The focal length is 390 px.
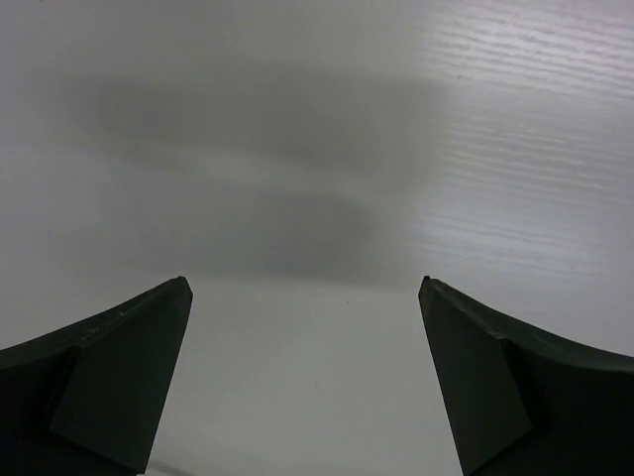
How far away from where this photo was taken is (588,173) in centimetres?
16.8

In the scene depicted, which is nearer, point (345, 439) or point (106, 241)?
point (106, 241)

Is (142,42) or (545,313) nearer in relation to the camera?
(142,42)

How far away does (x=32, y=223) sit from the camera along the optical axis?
0.215 meters

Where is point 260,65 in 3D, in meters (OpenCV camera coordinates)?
(-0.026, -0.073, 0.163)

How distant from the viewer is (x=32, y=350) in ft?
0.262

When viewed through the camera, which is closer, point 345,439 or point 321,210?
point 321,210

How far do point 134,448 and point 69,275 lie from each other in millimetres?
164

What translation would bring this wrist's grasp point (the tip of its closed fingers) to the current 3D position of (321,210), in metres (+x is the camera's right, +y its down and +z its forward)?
(0.007, -0.032, 0.042)

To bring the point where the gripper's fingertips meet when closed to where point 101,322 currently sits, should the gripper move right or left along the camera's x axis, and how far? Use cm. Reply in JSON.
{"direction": "left", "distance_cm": 4.9}

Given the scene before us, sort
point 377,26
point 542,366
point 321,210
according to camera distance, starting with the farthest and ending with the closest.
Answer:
1. point 321,210
2. point 377,26
3. point 542,366

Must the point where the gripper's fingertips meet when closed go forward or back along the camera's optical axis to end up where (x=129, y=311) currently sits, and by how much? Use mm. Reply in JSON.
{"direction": "back", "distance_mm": 43}

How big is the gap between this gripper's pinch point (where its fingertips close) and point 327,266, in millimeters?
58

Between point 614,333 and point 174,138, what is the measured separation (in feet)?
0.812

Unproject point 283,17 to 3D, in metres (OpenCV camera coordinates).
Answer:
(-0.015, -0.088, 0.153)

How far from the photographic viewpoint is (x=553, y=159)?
16.7 cm

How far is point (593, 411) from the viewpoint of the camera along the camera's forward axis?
0.181 feet

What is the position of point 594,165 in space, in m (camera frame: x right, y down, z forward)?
(0.118, -0.032, 0.166)

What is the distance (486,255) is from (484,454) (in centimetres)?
11.8

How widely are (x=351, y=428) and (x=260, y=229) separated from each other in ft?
0.526

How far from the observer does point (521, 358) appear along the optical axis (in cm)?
7.4

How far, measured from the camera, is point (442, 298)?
4.78 inches

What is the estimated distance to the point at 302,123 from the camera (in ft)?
0.564

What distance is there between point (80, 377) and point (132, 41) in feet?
0.469

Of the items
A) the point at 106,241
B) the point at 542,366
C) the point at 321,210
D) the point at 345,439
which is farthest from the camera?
the point at 345,439

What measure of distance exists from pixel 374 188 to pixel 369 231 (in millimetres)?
23

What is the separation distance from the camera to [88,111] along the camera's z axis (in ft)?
0.592
